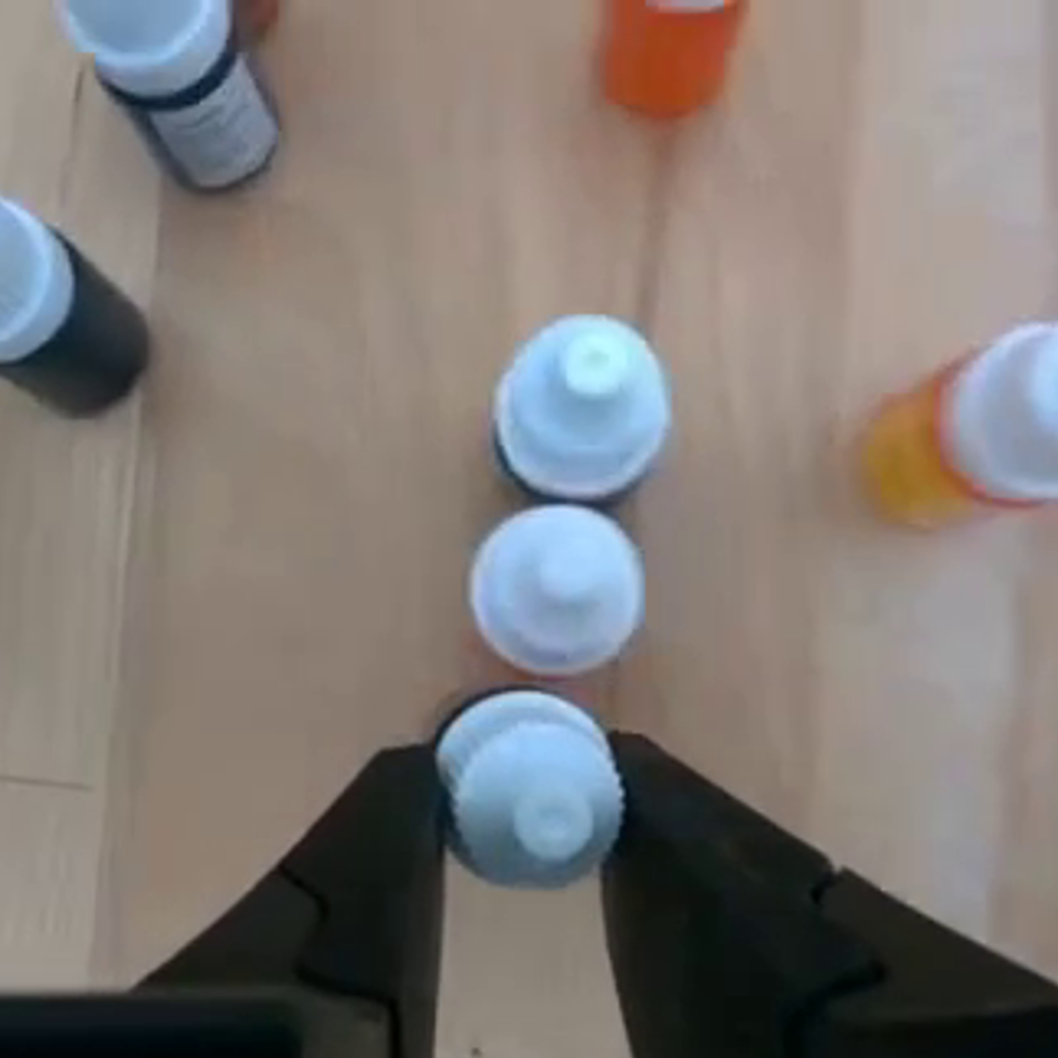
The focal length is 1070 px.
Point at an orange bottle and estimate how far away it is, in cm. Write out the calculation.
Pixel: (646, 70)
Endpoints: (601, 58), (728, 58)
Apparent span = 728 - 601 = 127 px
Real span ≈ 1.6 cm
Depth = focal length × real span / apparent span = 1070 × 1.6 / 127 = 13.5 cm
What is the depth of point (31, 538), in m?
0.147
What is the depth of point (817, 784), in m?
0.136
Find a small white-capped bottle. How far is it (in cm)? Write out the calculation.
Pixel: (581, 391)
Endpoints: (496, 409), (666, 409)
Apparent span = 666 - 496 = 170 px
Real span ≈ 1.6 cm
Depth = focal length × real span / apparent span = 1070 × 1.6 / 170 = 10.1 cm
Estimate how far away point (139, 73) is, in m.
0.119
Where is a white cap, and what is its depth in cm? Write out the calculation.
Pixel: (558, 561)
Endpoints: (470, 589), (640, 589)
Apparent span = 640 - 470 = 170 px
Real span ≈ 1.6 cm
Depth = focal length × real span / apparent span = 1070 × 1.6 / 170 = 10.1 cm
